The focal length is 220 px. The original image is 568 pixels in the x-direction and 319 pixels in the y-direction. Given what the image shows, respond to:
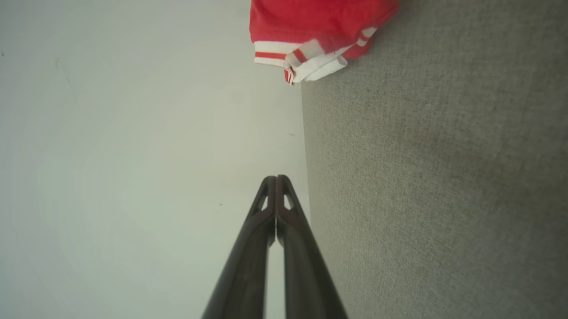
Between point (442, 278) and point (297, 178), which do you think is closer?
point (442, 278)

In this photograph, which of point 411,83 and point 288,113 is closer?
point 411,83

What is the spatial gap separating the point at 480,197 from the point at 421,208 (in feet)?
0.144

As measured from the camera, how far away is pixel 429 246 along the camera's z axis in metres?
0.149

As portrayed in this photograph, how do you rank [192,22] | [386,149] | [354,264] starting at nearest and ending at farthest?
[386,149], [354,264], [192,22]

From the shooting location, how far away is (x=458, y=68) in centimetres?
10.9

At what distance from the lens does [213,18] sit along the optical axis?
439mm

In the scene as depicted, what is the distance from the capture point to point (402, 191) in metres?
0.168

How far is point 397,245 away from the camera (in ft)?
0.603

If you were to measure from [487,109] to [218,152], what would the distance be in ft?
1.660

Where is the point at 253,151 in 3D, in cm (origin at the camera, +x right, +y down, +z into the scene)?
(-7.5, -1.9, 55.9)

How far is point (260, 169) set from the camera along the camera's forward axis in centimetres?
58.1

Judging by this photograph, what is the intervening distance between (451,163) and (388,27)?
0.103 meters

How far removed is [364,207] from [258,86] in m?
0.379

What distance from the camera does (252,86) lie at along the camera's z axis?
503mm

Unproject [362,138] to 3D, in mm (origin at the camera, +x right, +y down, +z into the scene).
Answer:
(77, -20, 210)

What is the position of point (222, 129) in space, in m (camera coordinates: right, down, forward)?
(-0.144, -0.070, 0.524)

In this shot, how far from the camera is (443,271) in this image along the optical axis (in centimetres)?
14.0

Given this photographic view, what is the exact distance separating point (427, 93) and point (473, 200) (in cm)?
6.5

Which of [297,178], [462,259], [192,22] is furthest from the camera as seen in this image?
[297,178]

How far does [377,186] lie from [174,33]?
472 mm

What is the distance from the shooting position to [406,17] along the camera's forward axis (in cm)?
13.6

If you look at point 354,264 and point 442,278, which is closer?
point 442,278
